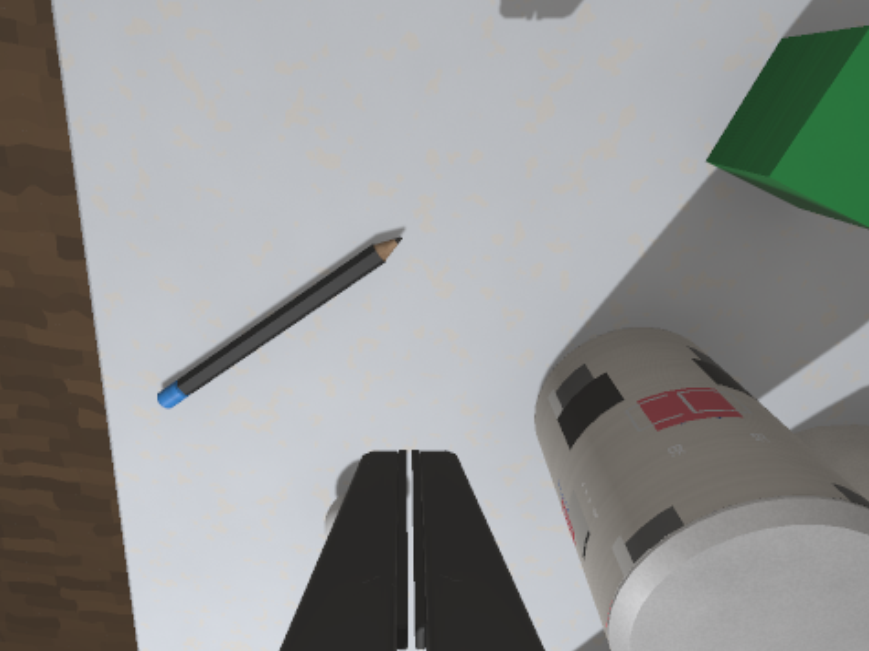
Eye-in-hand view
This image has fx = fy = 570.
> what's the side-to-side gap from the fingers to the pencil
48 mm to the left.
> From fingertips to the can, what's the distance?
73 mm.
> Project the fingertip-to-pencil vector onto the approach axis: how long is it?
109 mm.
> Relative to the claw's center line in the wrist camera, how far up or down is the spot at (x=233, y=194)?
27 mm up.
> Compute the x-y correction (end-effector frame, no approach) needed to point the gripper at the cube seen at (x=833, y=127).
114 mm to the right, then 53 mm up.
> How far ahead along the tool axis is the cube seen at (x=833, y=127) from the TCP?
76 mm.
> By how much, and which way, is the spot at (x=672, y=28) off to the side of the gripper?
82 mm to the right.
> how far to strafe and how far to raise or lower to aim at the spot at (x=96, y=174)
108 mm to the left, then 34 mm up.
